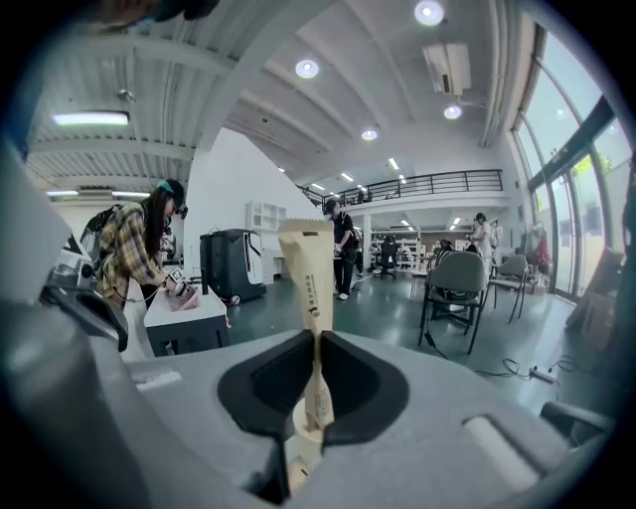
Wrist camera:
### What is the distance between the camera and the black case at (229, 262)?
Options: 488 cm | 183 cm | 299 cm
183 cm

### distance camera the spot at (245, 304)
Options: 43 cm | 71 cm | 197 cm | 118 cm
197 cm

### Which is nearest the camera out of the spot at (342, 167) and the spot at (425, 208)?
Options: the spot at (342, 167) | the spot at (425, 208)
the spot at (425, 208)

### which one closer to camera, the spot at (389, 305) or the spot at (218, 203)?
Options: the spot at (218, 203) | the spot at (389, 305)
the spot at (389, 305)

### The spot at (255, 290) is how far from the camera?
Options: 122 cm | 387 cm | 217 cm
217 cm

